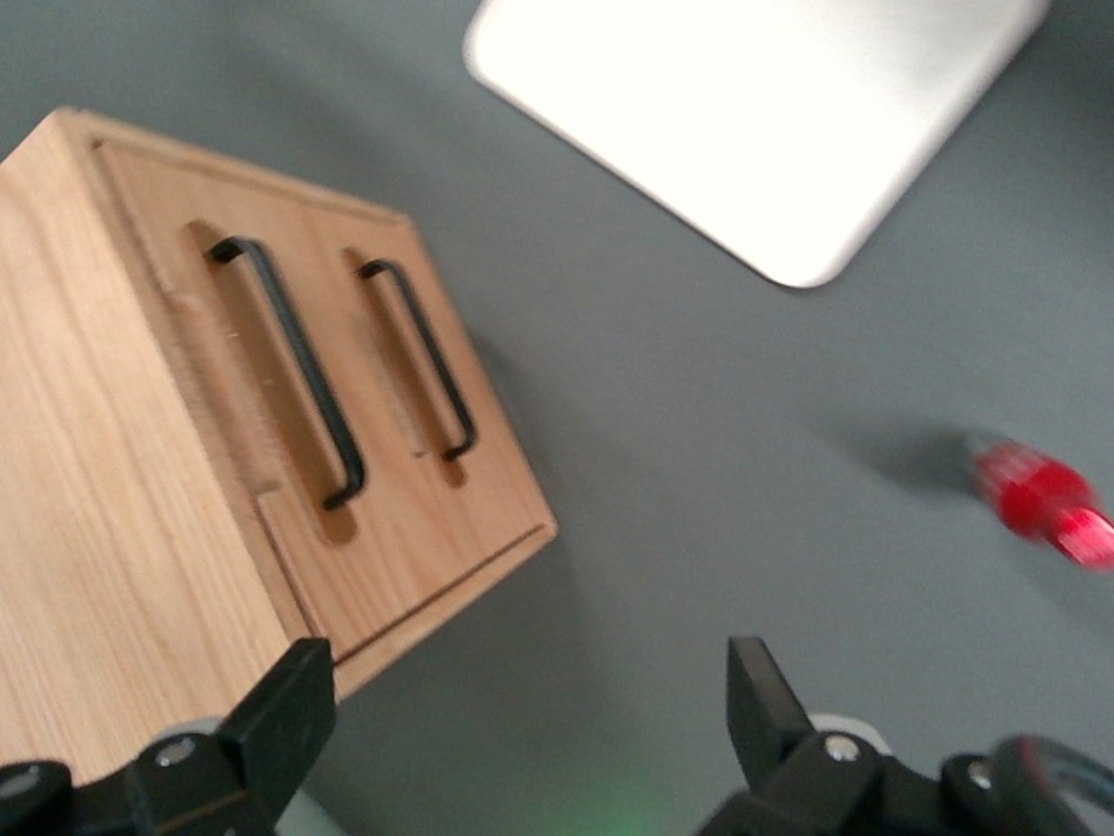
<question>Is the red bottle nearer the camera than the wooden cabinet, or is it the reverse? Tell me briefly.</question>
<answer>The wooden cabinet, it seems.</answer>
